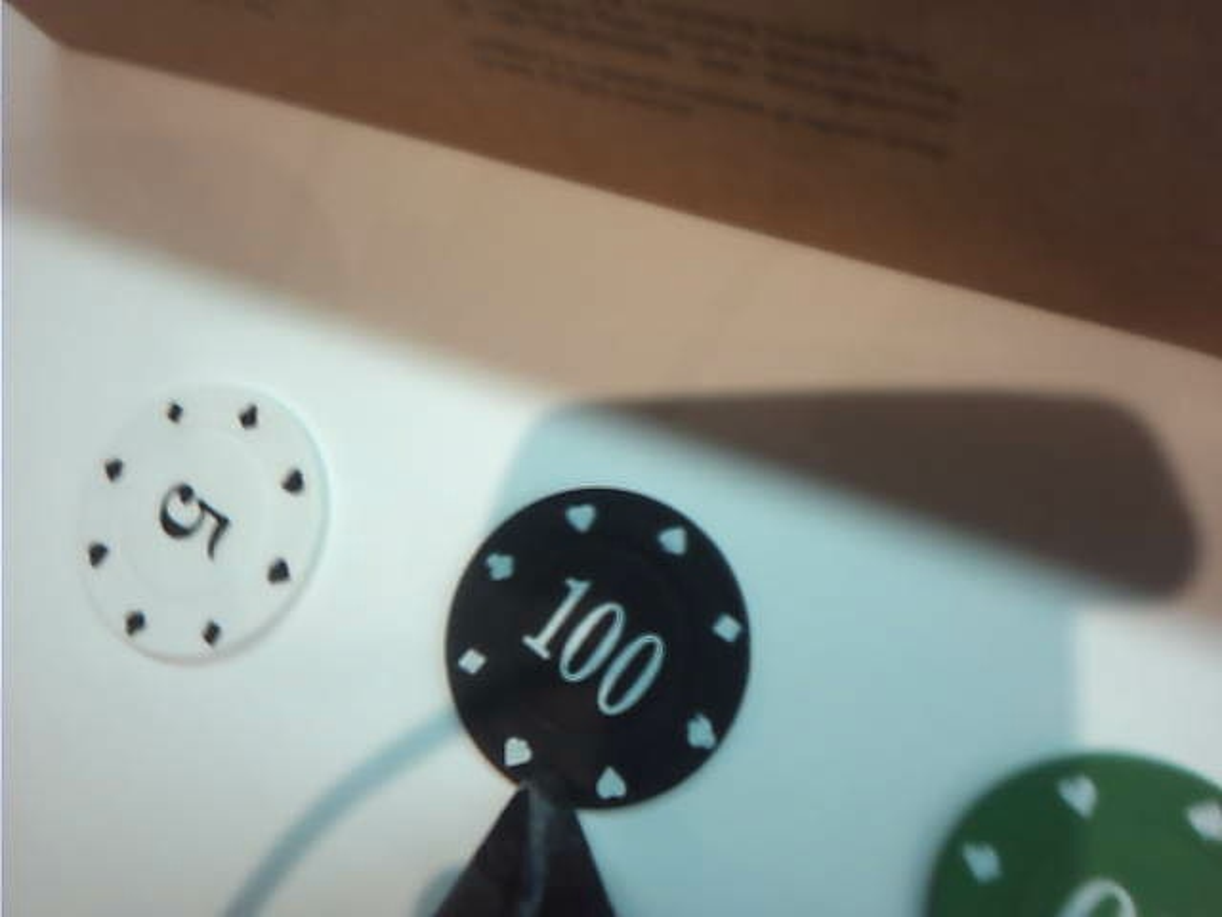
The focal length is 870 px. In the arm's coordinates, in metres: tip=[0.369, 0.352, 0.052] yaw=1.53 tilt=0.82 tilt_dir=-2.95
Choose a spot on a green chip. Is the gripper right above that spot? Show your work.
Green chip: pixel (1089, 841)
Going straight down, the gripper lands at: (572, 782)
Error right in the image: about 0.057 m
Error up in the image: about -0.004 m
Image right, in the arm's axes = (cos(yaw), sin(yaw)) = (cos(1.53), sin(1.53)) = (0.041, 0.999)
Image up, in the arm's axes = (-sin(yaw), cos(yaw)) = (-0.999, 0.041)
Move = error right * image right + error up * image up = 0.057 * (0.041, 0.999) + (-0.004) * (-0.999, 0.041) = (0.006, 0.057) m
Goal = tip + move = (0.369, 0.352) + (0.006, 0.057) = (0.375, 0.409) m
Distance to move = sqrt(0.006^2 + 0.057^2) = 0.057 m
Lined up (within 0.02 m)? 0.057 >= 0.02, so no
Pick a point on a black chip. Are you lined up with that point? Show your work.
Black chip: pixel (596, 648)
Going straight down, the gripper lands at: (572, 782)
Error right in the image: about 0.003 m
Error up in the image: about 0.015 m
Image right, in the arm's axes = (cos(yaw), sin(yaw)) = (cos(1.53), sin(1.53)) = (0.041, 0.999)
Image up, in the arm's axes = (-sin(yaw), cos(yaw)) = (-0.999, 0.041)
Move = error right * image right + error up * image up = 0.003 * (0.041, 0.999) + 0.015 * (-0.999, 0.041) = (-0.015, 0.004) m
Goal = tip + move = (0.369, 0.352) + (-0.015, 0.004) = (0.354, 0.356) m
Distance to move = sqrt((-0.015)^2 + 0.004^2) = 0.016 m
Lined up (within 0.02 m)? 0.016 < 0.02, so yes
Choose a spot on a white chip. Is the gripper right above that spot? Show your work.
White chip: pixel (203, 526)
Going straight down, the gripper lands at: (572, 782)
Error right in the image: about -0.055 m
Error up in the image: about 0.032 m
Image right, in the arm's axes = (cos(yaw), sin(yaw)) = (cos(1.53), sin(1.53)) = (0.041, 0.999)
Image up, in the arm's axes = (-sin(yaw), cos(yaw)) = (-0.999, 0.041)
Move = error right * image right + error up * image up = -0.055 * (0.041, 0.999) + 0.032 * (-0.999, 0.041) = (-0.034, -0.054) m
Goal = tip + move = (0.369, 0.352) + (-0.034, -0.054) = (0.335, 0.298) m
Distance to move = sqrt((-0.034)^2 + (-0.054)^2) = 0.064 m
Lined up (within 0.02 m)? 0.064 >= 0.02, so no
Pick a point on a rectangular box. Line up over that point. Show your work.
Rectangular box: pixel (802, 134)
Going straight down, the gripper lands at: (572, 782)
Error right in the image: about 0.031 m
Error up in the image: about 0.070 m
Image right, in the arm's axes = (cos(yaw), sin(yaw)) = (cos(1.53), sin(1.53)) = (0.041, 0.999)
Image up, in the arm's axes = (-sin(yaw), cos(yaw)) = (-0.999, 0.041)
Move = error right * image right + error up * image up = 0.031 * (0.041, 0.999) + 0.070 * (-0.999, 0.041) = (-0.069, 0.034) m
Goal = tip + move = (0.369, 0.352) + (-0.069, 0.034) = (0.300, 0.386) m
Distance to move = sqrt((-0.069)^2 + 0.034^2) = 0.077 m
Lined up to begin with (within 0.02 m)? 0.077 >= 0.02, so no
